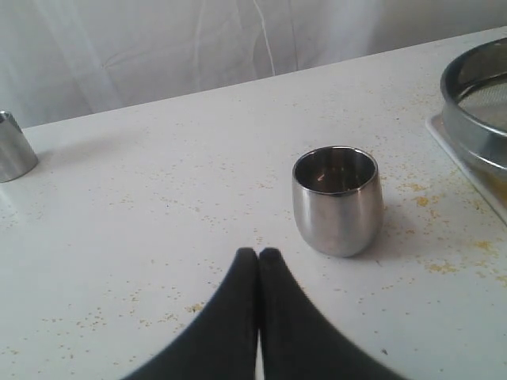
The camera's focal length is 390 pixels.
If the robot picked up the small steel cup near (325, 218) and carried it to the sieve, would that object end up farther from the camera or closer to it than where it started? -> farther
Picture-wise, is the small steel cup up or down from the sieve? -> down
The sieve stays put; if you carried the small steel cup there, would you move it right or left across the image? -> right
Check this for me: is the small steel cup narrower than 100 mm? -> yes
